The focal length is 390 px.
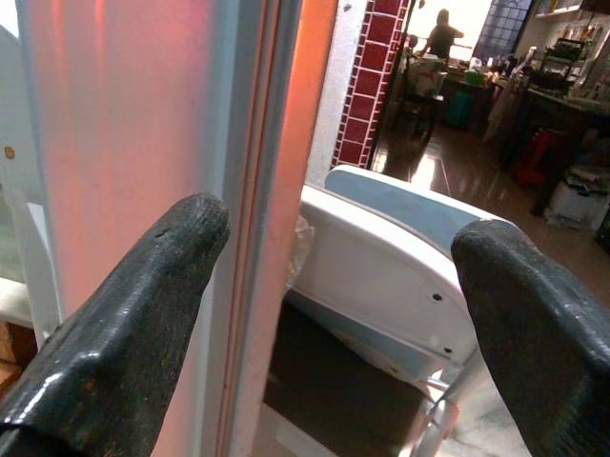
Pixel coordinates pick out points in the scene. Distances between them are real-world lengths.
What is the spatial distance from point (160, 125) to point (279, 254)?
0.08 m

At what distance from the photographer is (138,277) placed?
0.07 meters

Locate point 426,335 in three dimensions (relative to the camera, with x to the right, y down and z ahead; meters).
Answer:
(0.123, 0.107, 0.372)

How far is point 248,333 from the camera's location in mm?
221

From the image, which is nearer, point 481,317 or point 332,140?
point 481,317

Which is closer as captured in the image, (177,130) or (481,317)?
(481,317)

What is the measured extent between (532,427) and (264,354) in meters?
0.18

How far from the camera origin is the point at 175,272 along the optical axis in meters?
0.07

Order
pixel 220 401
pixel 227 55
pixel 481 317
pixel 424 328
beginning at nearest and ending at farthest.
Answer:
pixel 481 317
pixel 227 55
pixel 220 401
pixel 424 328

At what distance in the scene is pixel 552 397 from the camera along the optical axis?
0.215 ft

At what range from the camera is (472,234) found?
9.1 centimetres

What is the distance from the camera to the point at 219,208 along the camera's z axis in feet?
0.32

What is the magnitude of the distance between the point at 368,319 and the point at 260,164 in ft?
0.94

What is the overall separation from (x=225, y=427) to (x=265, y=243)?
156 mm

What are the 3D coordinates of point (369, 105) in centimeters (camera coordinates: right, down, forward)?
(14.3, -25.1, 79.8)

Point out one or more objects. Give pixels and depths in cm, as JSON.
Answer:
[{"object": "white chair", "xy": [381, 257], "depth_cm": 32.6}]

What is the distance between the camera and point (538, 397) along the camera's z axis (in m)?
0.07

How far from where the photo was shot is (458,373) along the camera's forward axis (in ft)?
1.29
